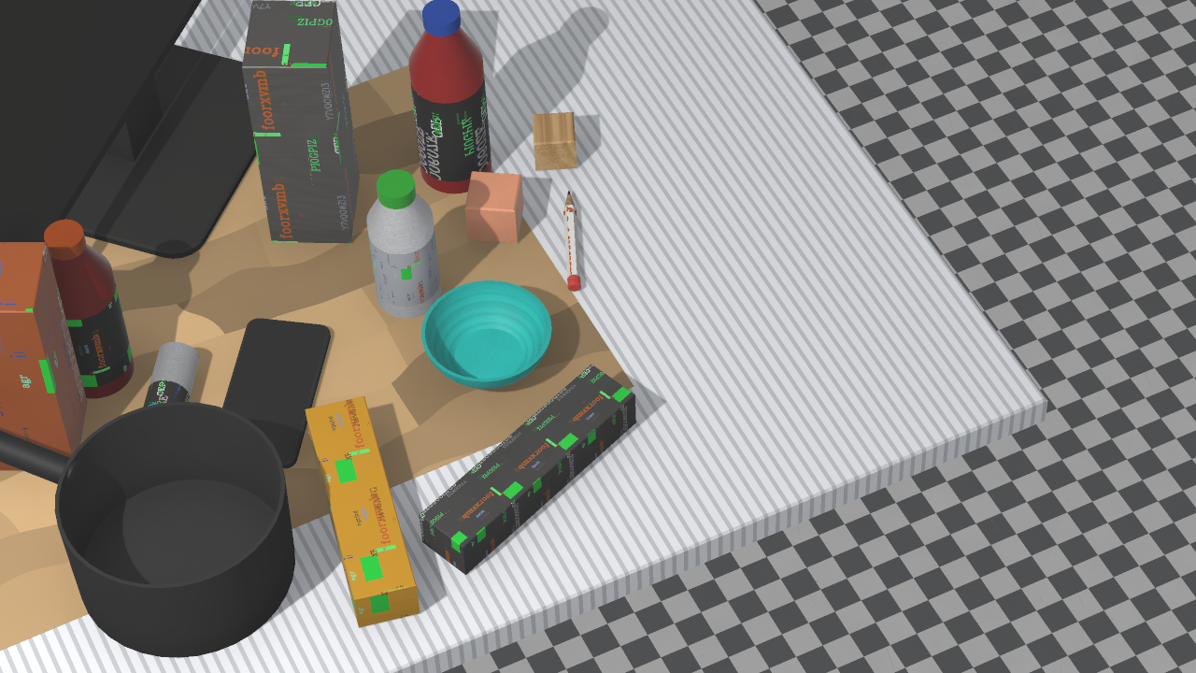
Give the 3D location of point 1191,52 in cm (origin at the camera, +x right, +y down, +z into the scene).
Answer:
(74.9, -35.7, 391.7)

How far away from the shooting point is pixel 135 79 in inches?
100.37

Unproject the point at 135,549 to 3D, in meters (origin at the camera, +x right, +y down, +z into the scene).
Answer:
(-0.352, 0.162, 2.371)

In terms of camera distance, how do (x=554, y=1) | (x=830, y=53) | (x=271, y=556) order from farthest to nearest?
(x=830, y=53)
(x=554, y=1)
(x=271, y=556)

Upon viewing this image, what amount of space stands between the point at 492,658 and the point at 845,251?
98.6cm

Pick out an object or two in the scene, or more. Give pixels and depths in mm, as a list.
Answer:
- bottle [403,248]: 2444 mm
- cube [554,141]: 2582 mm

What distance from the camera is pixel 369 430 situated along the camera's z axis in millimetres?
2393

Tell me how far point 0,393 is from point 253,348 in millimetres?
226

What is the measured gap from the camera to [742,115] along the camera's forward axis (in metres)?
2.642

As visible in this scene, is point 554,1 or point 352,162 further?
point 554,1

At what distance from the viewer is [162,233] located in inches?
100.94

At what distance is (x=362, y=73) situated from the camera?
2.686 metres

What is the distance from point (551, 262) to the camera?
2544 millimetres

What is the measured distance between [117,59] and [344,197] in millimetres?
213

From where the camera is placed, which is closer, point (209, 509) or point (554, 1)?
point (209, 509)

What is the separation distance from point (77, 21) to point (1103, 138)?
1.749 metres

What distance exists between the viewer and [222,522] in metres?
2.384

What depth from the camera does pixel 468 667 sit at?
3.370 m
